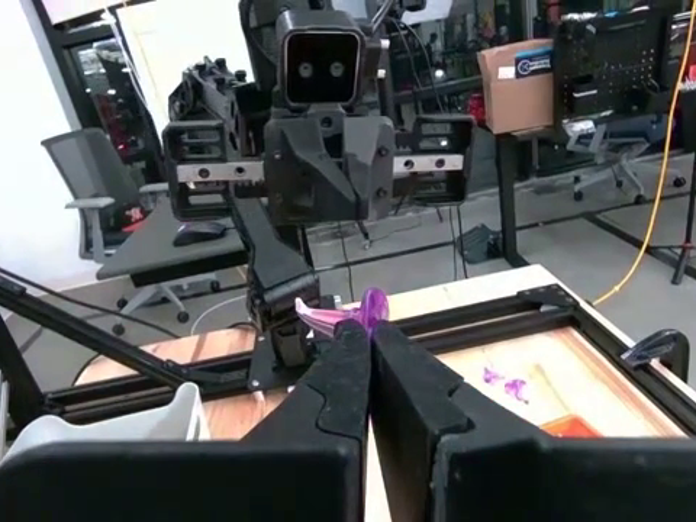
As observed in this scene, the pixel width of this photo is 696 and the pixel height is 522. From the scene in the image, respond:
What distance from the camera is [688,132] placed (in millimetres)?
2963

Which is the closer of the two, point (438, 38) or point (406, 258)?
point (406, 258)

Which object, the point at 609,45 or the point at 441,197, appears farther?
the point at 609,45

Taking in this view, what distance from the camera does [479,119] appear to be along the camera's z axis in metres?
2.513

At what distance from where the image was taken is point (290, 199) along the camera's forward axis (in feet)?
0.869

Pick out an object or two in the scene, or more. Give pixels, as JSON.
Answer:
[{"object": "tiny purple trinket", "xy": [348, 311]}]

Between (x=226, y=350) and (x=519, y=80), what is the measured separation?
1.876m

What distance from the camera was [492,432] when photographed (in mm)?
60

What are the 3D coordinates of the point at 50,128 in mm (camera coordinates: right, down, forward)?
(-2059, -917, 3125)

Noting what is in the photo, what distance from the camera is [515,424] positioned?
62 mm

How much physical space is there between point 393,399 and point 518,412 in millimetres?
477

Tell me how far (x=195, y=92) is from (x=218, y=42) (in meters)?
2.580

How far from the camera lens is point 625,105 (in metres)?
2.056

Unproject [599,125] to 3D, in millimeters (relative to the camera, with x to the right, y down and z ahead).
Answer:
(1129, -611, 2149)

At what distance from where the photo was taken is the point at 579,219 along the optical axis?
9.893 feet

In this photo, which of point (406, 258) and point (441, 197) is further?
point (406, 258)

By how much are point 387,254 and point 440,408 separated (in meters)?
2.958

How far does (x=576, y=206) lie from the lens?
10.554 ft
